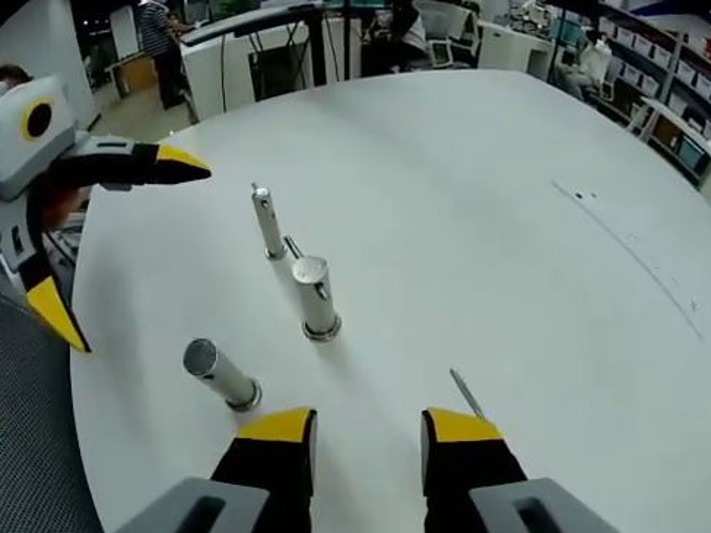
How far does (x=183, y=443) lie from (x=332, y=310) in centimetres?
13.6

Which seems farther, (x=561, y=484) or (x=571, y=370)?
(x=571, y=370)

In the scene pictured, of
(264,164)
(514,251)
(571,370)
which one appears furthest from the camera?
(264,164)

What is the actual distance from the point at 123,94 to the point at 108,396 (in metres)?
5.529

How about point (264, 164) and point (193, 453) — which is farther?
point (264, 164)

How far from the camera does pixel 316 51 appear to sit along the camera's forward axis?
2.138 ft

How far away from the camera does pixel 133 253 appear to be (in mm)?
261

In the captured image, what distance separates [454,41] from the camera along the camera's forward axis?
2.567 meters

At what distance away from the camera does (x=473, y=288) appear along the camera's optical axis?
23.1 cm

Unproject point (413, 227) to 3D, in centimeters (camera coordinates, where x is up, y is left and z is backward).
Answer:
(3.6, -5.3, -27.5)

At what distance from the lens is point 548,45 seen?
239.8cm

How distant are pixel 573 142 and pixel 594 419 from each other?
0.492m

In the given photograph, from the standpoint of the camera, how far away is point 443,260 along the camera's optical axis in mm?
249

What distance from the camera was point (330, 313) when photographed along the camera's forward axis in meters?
0.189

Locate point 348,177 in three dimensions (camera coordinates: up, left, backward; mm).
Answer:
(96, 8, -325)

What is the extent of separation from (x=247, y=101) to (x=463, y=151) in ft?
5.987

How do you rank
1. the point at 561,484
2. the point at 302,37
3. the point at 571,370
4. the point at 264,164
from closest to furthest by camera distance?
the point at 561,484 < the point at 571,370 < the point at 264,164 < the point at 302,37

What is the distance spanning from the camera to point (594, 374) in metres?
0.177

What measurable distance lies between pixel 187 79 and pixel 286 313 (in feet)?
6.415

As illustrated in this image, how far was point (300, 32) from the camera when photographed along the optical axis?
58.78 inches

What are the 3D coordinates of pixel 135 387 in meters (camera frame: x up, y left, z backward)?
(-0.090, 0.165, -0.175)

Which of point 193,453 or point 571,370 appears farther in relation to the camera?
point 571,370

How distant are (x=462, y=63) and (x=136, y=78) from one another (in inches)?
182.17
